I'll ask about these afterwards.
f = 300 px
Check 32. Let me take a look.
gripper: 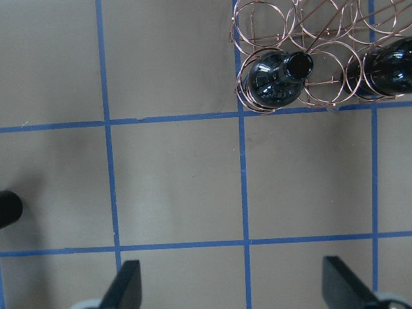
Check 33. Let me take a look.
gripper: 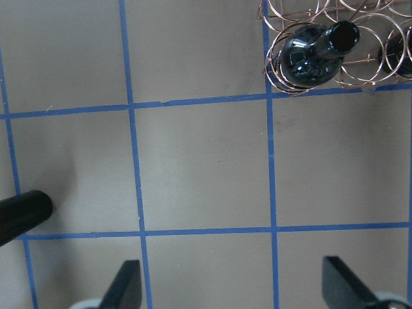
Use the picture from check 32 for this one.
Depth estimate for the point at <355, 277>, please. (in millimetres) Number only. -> 122
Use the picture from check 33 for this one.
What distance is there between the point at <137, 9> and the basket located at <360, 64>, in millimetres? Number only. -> 389
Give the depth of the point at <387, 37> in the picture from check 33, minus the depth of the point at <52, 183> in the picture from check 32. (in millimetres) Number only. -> -75
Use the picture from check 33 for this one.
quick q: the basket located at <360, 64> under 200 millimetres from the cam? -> no
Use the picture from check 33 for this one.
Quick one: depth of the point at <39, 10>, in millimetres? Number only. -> 525
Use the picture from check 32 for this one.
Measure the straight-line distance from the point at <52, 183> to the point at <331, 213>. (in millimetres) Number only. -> 525
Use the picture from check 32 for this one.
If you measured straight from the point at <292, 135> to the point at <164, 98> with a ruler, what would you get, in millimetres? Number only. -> 243
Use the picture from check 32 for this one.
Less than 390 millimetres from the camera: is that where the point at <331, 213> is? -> no
